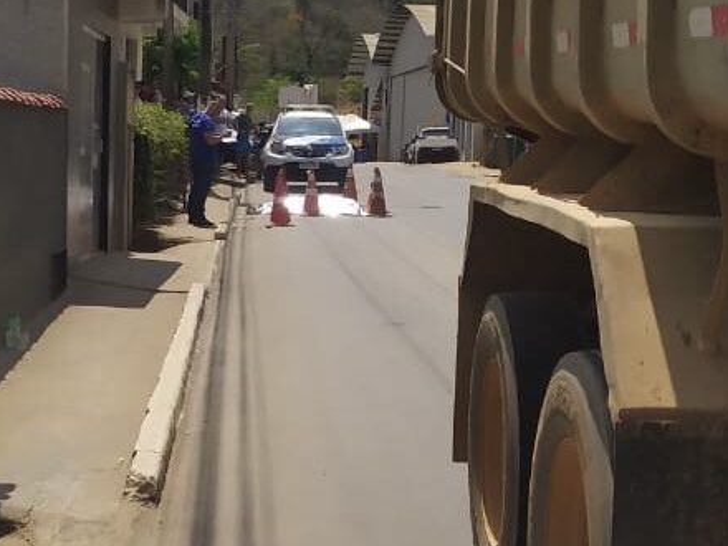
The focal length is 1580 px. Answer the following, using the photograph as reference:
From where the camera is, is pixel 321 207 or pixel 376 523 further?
pixel 321 207

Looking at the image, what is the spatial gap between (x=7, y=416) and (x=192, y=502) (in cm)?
185

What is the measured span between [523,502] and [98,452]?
3788mm

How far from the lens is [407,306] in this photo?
14781 millimetres

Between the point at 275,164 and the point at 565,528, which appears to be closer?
the point at 565,528

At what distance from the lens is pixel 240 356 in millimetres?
11904

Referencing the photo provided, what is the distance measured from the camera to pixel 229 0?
6498 cm

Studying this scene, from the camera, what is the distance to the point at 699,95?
11.2ft

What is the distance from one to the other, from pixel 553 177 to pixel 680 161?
105cm

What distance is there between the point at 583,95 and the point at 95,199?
13.8 meters

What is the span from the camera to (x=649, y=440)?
3.28 m

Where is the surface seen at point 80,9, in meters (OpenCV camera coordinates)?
(-2.80, -2.60, 15.58)

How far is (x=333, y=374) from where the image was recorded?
11071 mm

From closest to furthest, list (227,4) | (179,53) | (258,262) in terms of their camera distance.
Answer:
(258,262), (179,53), (227,4)

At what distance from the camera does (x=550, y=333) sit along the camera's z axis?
501 centimetres

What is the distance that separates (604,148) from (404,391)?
554 cm

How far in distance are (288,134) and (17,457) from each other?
2680 cm

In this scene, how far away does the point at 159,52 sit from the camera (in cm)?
3907

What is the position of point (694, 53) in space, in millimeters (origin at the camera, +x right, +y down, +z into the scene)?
(711, -472, 3417)

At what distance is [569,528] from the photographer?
164 inches

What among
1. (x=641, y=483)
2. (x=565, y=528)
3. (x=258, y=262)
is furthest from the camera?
(x=258, y=262)

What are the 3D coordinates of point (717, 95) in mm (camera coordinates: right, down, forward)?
(728, -366, 3265)

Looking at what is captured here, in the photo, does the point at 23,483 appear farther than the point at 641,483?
Yes
